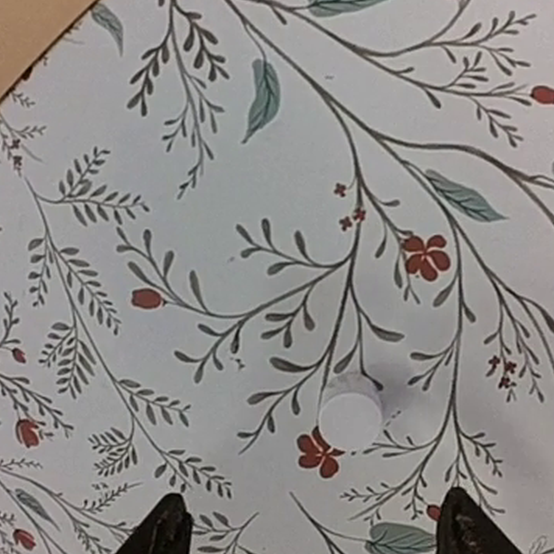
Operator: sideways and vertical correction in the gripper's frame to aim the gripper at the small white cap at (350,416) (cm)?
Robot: 1.3cm to the right; 2.4cm down.
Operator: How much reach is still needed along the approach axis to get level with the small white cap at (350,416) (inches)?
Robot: 2.1in.
